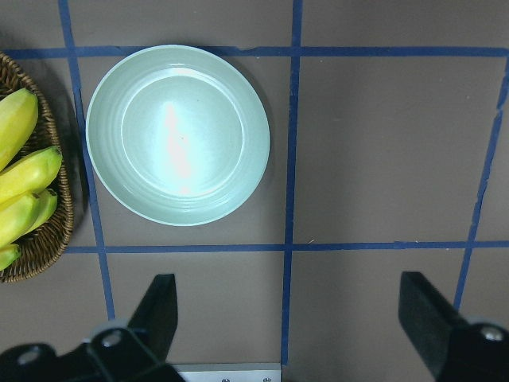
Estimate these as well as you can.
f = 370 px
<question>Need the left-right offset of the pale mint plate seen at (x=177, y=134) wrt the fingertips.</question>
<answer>11.1 cm to the left</answer>
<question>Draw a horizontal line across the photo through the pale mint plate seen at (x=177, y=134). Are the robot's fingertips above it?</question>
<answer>no</answer>
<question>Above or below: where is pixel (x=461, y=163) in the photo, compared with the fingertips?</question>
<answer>above</answer>
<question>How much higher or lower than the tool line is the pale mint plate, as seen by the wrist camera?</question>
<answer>4.6 cm up</answer>
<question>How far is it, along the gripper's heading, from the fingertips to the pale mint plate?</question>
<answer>27.2 cm</answer>
